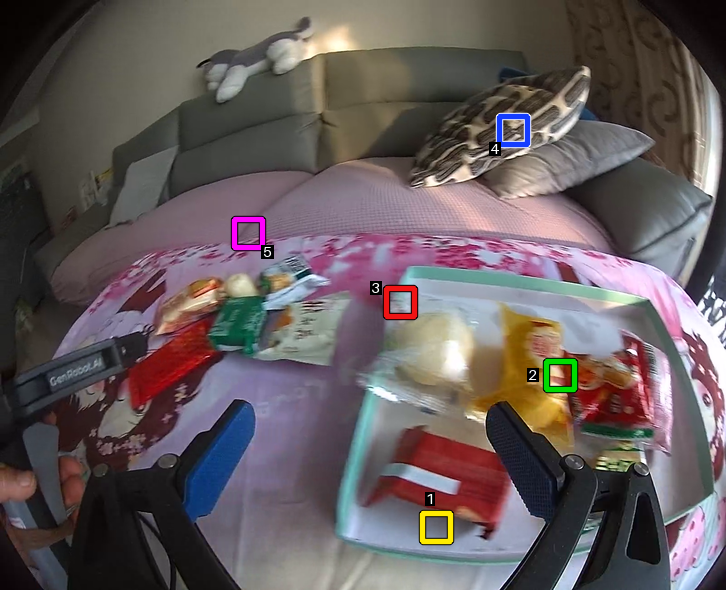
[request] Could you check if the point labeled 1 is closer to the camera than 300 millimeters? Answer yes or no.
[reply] yes
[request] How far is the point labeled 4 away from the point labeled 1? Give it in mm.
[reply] ~528 millimeters
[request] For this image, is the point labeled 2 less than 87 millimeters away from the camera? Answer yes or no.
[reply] no
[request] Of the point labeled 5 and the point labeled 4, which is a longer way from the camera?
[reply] the point labeled 5
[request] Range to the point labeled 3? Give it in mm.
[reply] ~219 millimeters
